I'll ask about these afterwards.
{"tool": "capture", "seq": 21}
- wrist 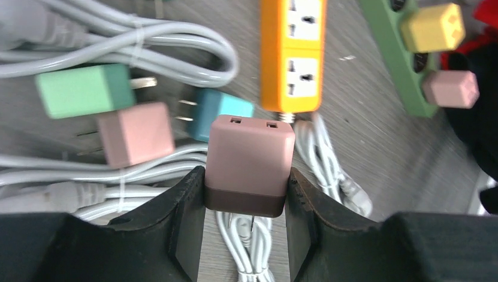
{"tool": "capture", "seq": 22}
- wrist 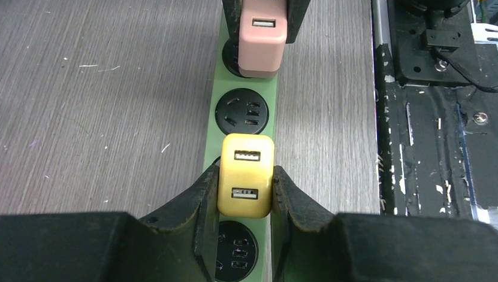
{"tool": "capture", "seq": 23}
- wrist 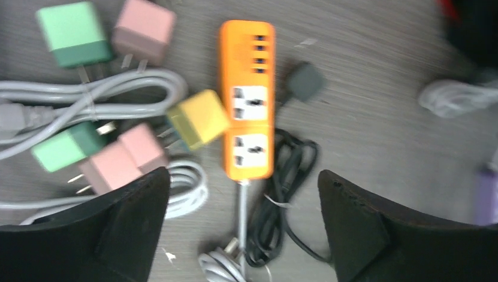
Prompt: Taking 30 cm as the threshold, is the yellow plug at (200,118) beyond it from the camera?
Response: No

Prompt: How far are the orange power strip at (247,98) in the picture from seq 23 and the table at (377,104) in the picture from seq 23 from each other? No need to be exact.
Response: ~19 cm

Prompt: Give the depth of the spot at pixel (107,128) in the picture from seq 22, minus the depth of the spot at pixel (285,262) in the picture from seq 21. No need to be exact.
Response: -10 cm

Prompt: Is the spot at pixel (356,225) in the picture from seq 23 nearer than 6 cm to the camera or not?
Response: No

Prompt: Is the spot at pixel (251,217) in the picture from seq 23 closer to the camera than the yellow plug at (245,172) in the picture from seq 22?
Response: No

